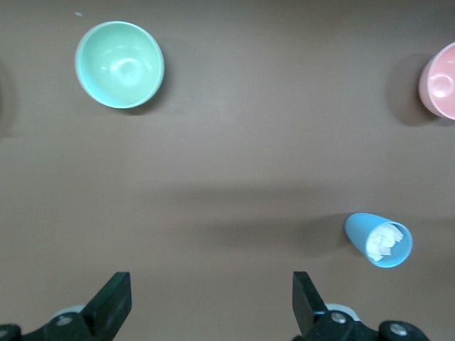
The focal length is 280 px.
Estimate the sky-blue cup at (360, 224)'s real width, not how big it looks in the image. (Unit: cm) 7.7
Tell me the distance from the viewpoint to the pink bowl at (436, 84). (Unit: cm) 50.7
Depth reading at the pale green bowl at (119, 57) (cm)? 47.1
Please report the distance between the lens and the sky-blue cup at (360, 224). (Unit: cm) 49.2
